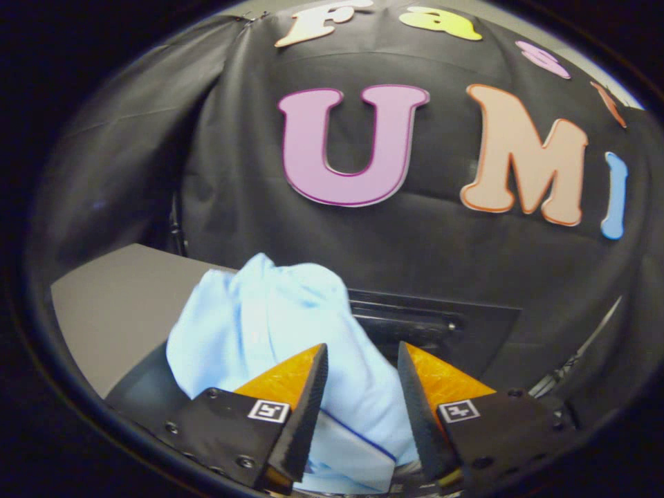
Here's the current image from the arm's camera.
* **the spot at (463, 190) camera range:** 342 mm.
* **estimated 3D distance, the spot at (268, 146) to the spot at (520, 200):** 518 mm.
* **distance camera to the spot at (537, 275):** 333 mm.
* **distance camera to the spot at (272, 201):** 475 mm.
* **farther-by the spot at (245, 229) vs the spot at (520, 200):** 225 mm.
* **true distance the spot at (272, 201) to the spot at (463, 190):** 382 mm.
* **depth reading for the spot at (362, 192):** 410 mm.
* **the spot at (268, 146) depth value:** 433 mm.
